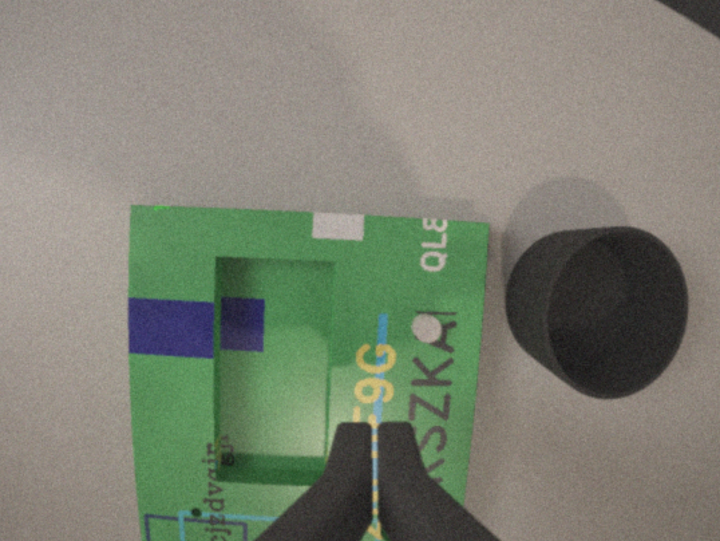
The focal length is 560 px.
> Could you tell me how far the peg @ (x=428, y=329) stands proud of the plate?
6 mm
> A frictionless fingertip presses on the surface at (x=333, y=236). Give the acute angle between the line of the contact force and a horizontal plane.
90°
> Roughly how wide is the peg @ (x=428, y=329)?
9 mm
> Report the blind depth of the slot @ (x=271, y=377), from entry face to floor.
14 mm
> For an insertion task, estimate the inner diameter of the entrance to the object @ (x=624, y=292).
55 mm
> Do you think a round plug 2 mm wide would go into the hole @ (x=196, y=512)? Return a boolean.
true
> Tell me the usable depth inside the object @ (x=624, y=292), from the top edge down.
37 mm
